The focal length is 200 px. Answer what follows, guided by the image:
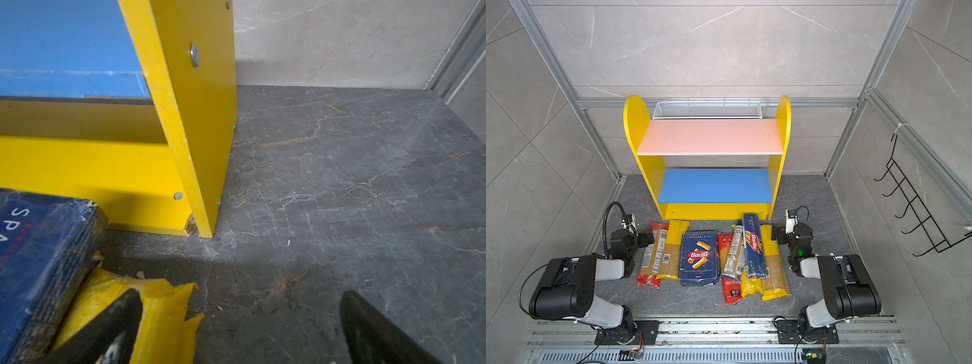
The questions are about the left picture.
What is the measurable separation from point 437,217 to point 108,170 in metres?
0.361

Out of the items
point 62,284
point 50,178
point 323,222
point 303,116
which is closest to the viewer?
point 62,284

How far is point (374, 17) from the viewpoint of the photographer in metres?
0.333

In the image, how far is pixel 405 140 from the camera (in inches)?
11.15

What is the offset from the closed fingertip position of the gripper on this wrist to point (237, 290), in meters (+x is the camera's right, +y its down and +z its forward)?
(-0.003, 0.034, 0.075)

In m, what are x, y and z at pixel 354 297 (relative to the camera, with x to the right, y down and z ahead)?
(0.051, 0.049, 0.094)

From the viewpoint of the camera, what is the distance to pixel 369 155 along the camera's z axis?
10.46 inches

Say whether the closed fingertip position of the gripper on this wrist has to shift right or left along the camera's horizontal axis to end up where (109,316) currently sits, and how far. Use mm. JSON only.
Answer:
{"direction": "left", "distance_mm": 45}

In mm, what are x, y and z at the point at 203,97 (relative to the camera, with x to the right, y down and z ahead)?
(-28, -55, 140)

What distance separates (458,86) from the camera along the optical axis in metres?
0.355

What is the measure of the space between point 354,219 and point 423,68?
0.359m

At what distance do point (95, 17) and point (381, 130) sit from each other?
0.347 m

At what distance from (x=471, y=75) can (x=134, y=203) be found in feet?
1.766

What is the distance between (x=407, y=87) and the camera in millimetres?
402

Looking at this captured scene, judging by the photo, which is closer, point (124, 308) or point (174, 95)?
point (124, 308)

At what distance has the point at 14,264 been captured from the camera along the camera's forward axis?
0.116m

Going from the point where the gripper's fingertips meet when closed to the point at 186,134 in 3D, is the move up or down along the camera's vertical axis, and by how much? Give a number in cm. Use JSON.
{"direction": "up", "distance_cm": 7.6}

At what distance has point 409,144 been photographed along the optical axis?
277 millimetres

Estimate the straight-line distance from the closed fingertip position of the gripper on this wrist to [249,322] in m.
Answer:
0.079

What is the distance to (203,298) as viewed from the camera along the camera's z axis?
16.6 centimetres

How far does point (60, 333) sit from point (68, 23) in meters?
0.193

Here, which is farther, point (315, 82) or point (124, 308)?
point (315, 82)

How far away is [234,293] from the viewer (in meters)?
0.168

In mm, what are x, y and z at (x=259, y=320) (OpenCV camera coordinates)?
(12, 99, 156)

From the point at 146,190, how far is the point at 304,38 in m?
0.354

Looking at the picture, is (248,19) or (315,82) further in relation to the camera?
(315,82)

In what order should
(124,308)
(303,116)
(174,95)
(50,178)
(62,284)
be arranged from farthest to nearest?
1. (303,116)
2. (50,178)
3. (62,284)
4. (174,95)
5. (124,308)
